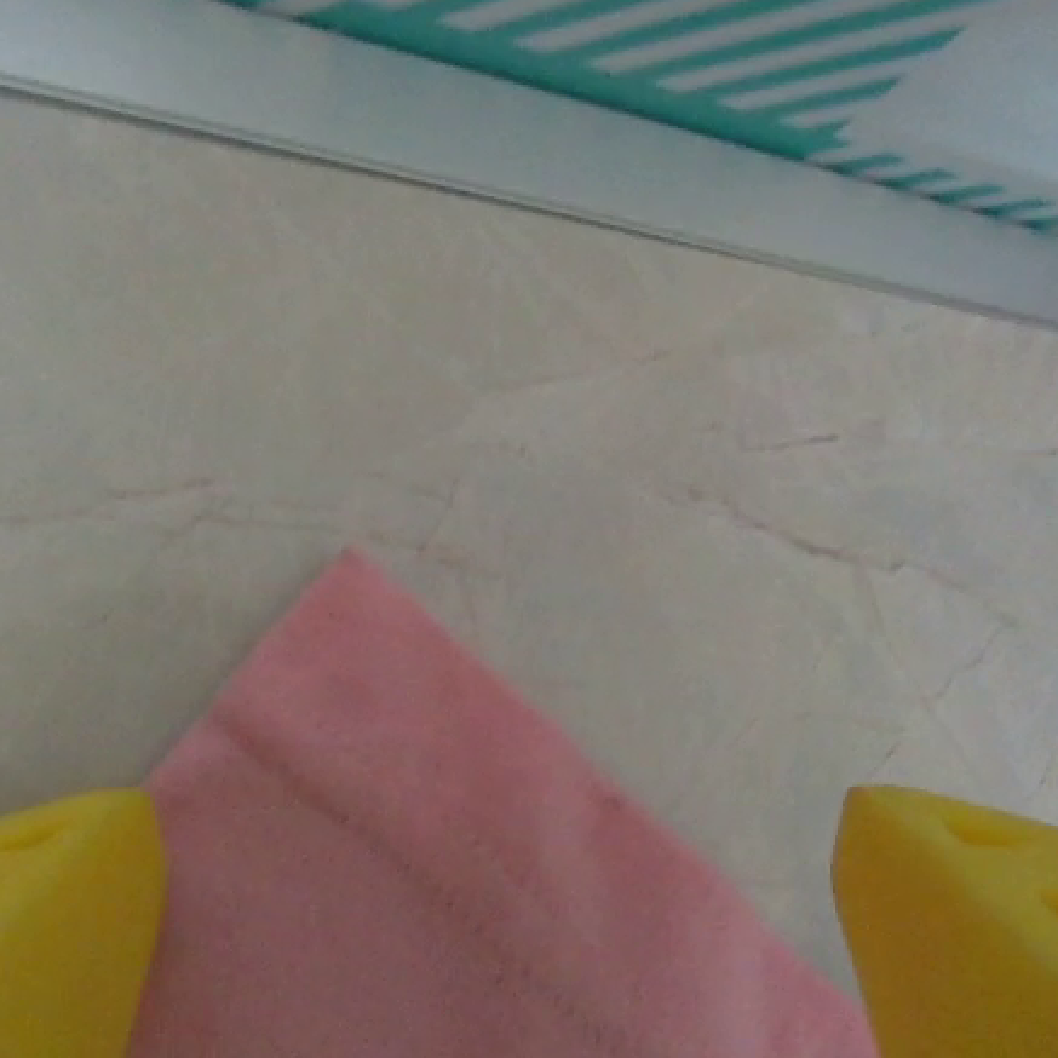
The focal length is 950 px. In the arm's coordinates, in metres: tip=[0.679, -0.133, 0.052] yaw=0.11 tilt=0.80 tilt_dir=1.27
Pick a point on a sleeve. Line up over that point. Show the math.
Sleeve: pixel (420, 817)
Spot straight below the gripper: (433, 824)
Offset right in the picture: about -0.001 m
Offset up in the picture: about 0.000 m
Picture right, in the arm's axes = (cos(yaw), sin(yaw)) = (cos(0.11), sin(0.11)) = (0.994, 0.110)
Picture up, in the arm's axes = (-sin(yaw), cos(yaw)) = (-0.110, 0.994)
Move = offset right * picture right + offset up * picture up = -0.001 * (0.994, 0.110) + 0.000 * (-0.110, 0.994) = (-0.001, 0.000) m
New position = tip + move = (0.679, -0.133) + (-0.001, 0.000) = (0.678, -0.133) m
Distance to move = sqrt((-0.001)^2 + 0.000^2) = 0.001 m
Lined up before the move (within 0.02 m)? 0.001 < 0.02, so yes
